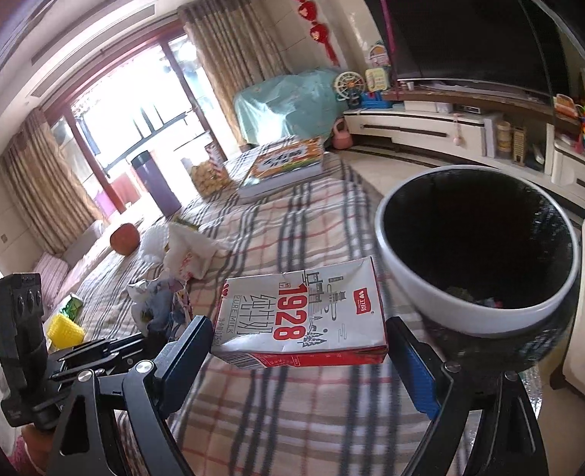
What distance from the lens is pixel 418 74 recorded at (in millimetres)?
1080

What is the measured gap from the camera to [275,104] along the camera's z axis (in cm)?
179.1

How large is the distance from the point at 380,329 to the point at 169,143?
419.1 centimetres

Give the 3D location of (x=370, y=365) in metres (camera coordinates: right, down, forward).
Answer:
(0.050, 0.080, 0.128)

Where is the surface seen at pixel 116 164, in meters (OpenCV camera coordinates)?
(-2.869, -1.259, 2.926)

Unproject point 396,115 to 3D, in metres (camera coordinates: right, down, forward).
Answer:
(0.669, -0.804, 1.277)

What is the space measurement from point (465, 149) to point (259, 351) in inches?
55.36

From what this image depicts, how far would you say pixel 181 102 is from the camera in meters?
3.099

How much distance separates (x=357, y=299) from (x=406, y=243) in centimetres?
15.9

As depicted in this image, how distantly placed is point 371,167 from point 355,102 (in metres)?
0.651

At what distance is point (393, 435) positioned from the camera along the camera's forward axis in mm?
88

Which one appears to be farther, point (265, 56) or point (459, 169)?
point (265, 56)

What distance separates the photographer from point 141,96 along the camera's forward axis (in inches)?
102.41

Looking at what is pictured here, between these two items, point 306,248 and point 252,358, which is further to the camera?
point 306,248

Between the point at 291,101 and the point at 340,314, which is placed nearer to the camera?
the point at 340,314

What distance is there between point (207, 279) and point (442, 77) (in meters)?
1.588

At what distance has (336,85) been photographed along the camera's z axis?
5.225ft

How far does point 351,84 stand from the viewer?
5.086 ft

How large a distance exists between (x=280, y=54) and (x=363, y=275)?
10.034 ft

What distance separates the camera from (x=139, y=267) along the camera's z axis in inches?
15.15

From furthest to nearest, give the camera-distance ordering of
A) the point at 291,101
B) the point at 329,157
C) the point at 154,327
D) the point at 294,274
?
the point at 291,101, the point at 329,157, the point at 154,327, the point at 294,274

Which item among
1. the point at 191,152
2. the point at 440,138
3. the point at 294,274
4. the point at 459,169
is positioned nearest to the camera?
the point at 294,274

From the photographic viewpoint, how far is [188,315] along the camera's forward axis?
0.176 meters
